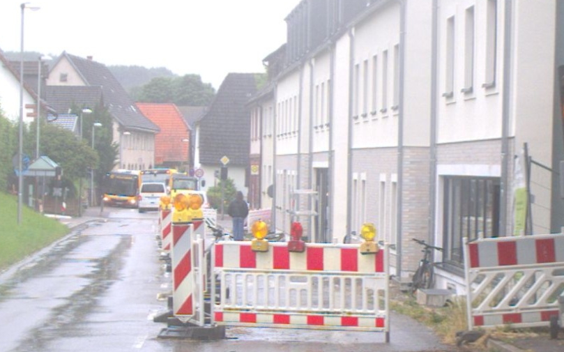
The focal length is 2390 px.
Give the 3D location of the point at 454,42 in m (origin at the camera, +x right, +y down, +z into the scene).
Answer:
(3.43, -2.64, 47.79)

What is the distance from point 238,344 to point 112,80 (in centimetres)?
324

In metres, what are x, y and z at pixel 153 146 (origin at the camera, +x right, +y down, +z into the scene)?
(-1.46, -0.33, 27.00)

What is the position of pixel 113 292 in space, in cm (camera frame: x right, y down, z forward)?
(-189, 130, 2685)

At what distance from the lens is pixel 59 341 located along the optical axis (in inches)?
1051

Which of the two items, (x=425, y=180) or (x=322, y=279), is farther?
(x=425, y=180)

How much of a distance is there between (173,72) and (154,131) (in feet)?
2.35

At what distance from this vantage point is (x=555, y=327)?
82.0ft

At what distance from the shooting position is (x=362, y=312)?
2621 centimetres

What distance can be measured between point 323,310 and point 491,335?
2374 mm

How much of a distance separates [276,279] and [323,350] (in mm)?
958

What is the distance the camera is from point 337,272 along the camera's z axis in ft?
86.5

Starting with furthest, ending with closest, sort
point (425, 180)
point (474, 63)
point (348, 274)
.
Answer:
point (425, 180), point (474, 63), point (348, 274)

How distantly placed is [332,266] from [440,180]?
71.3 ft

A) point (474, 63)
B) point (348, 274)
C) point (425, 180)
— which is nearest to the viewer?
point (348, 274)

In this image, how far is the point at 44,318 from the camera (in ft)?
87.5

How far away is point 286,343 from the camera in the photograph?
24.7 metres

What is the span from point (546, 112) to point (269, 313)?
7.90 meters

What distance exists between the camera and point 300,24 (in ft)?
82.7

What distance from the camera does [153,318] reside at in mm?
26638

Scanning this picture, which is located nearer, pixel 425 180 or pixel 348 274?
pixel 348 274

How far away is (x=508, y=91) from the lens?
119 feet
